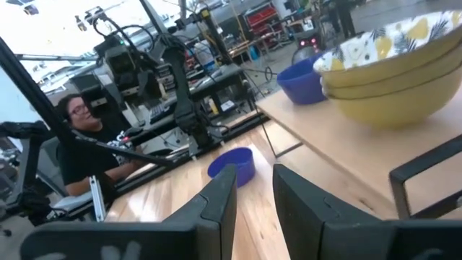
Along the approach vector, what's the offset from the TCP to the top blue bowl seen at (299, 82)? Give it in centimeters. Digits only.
27.0
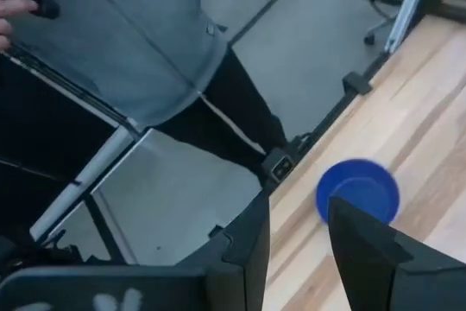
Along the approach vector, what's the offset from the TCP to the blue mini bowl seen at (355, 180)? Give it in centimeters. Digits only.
32.5
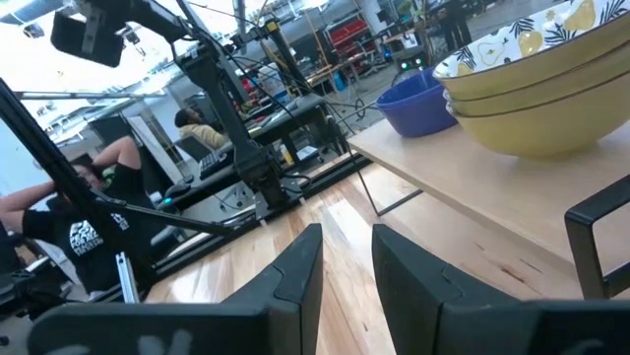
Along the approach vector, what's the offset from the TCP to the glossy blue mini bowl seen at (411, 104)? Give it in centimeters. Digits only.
25.8
